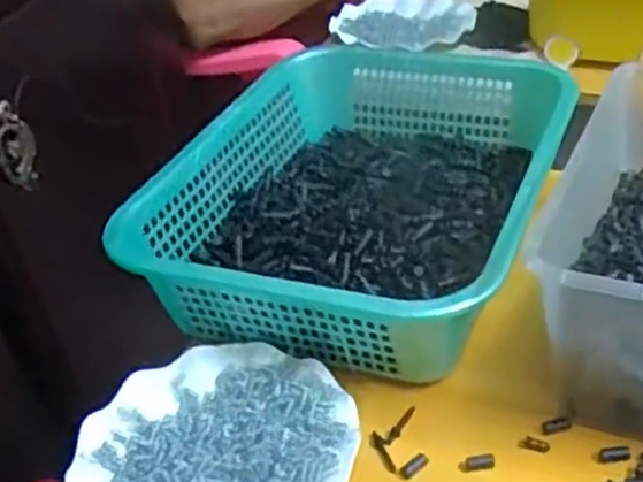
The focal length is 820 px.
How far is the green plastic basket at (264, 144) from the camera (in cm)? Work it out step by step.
Edges: (111, 215), (531, 212)
Real size ≈ 36.4 cm
Size in pixels = √((531 - 111)² + (215 - 212)²) = 420 px
Distance = focal length · real size / size in pixels = 820 · 36.4 / 420 = 71.1 cm
